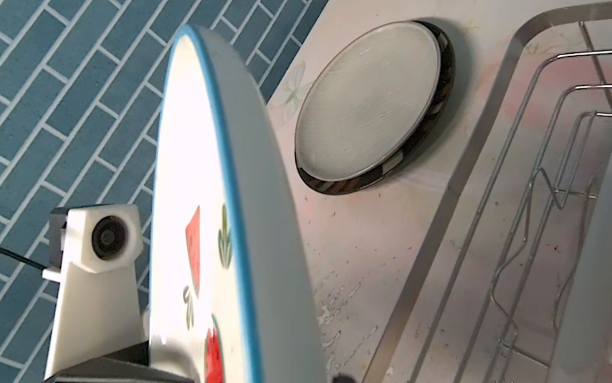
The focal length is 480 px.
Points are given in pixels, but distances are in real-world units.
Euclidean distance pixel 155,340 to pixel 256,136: 20.7 centimeters.
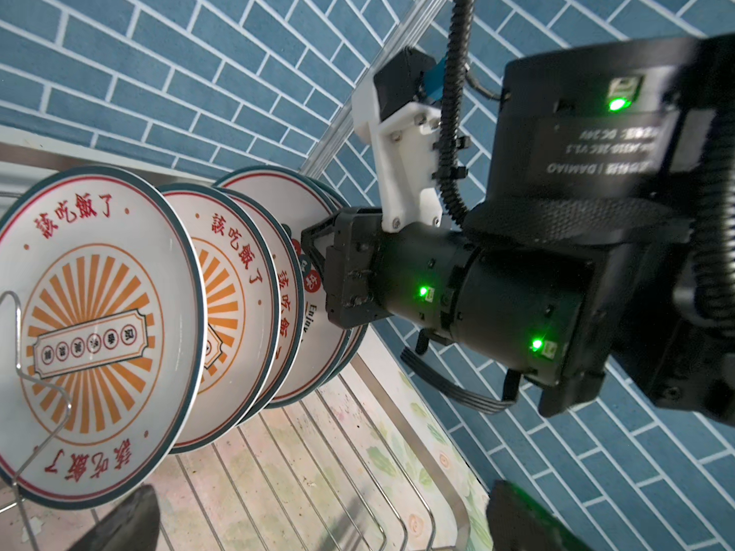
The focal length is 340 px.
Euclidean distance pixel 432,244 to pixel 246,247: 12.5 centimeters.
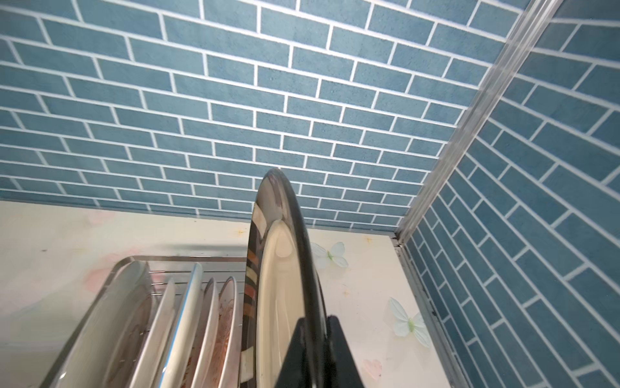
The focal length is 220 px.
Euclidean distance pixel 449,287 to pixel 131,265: 65.0 centimeters.
